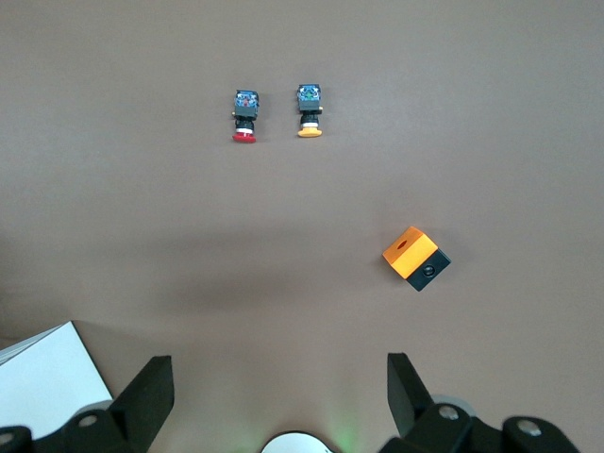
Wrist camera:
how far left-right is the orange block relative to the hand
=> 18.5 cm to the right.
Is the orange block still farther away than 90 cm along the line the tool tip is pointing?
=> No.
